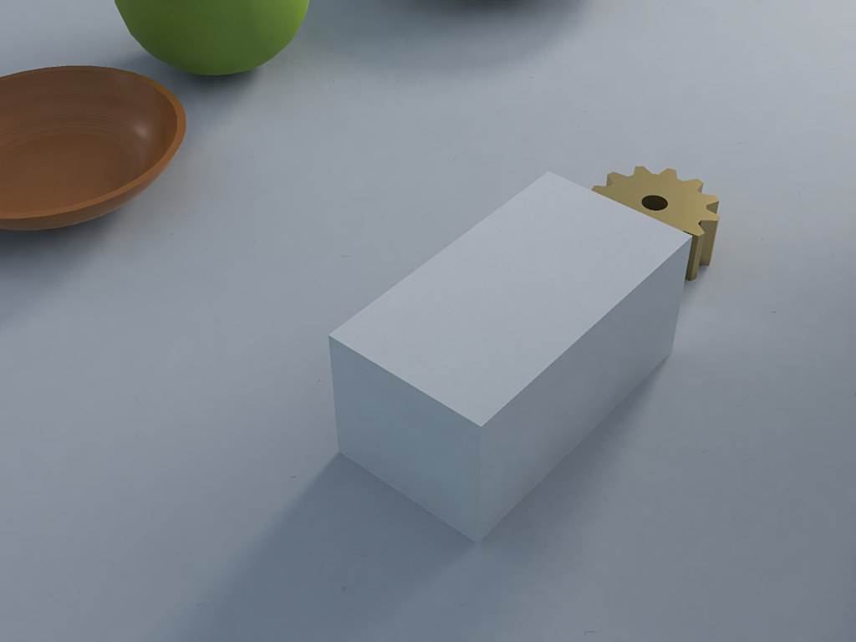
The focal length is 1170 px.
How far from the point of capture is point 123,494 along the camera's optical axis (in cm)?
30.7

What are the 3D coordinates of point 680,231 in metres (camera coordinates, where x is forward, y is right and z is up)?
(0.319, 0.069, 0.024)

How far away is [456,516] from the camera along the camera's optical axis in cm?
29.4

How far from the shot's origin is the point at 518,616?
0.911ft

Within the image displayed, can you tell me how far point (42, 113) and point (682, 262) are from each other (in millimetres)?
247

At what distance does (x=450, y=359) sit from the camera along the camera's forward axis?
282mm

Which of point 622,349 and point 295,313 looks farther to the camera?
point 295,313

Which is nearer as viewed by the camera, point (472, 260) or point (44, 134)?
point (472, 260)

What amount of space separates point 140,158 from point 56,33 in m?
0.116

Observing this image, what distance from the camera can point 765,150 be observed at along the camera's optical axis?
0.424 m

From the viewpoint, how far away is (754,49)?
479 mm

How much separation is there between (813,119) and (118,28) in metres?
0.287

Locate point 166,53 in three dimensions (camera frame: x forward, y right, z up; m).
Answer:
(0.440, -0.098, 0.101)

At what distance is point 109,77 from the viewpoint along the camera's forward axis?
431 millimetres

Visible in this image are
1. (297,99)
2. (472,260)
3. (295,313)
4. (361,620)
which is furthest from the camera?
(297,99)

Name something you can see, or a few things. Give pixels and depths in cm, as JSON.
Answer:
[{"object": "block", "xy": [506, 349], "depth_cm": 28.4}]

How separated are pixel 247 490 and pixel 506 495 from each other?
0.224 feet

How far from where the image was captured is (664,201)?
1.222 ft
